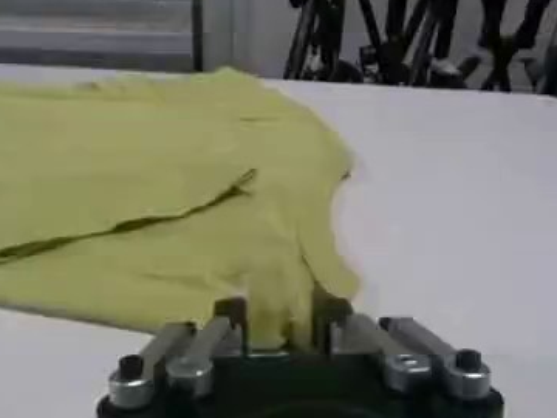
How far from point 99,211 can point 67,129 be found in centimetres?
14.5

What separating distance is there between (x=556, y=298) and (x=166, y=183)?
23.0 cm

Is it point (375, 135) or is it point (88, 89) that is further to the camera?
point (88, 89)

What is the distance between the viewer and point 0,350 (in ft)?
0.680

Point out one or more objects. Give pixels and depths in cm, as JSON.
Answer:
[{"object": "shirt", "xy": [50, 172], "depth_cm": 34.2}]

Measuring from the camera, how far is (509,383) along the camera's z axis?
205 millimetres

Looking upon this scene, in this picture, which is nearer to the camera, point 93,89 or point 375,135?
point 375,135

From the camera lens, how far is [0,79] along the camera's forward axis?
1.686 feet

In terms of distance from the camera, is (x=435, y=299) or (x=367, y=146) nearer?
(x=435, y=299)

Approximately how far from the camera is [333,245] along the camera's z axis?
0.922 feet

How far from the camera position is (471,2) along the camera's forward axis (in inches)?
46.25

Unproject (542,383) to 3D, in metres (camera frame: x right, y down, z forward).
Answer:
(0.105, 0.069, 0.205)

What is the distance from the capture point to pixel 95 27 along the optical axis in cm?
103.3

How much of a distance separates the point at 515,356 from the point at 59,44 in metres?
1.023

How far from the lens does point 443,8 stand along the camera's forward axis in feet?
3.620

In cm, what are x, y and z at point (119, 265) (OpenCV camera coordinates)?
(-8.1, 2.9, 25.9)

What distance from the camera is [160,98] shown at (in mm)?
482

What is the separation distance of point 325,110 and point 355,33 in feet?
3.081
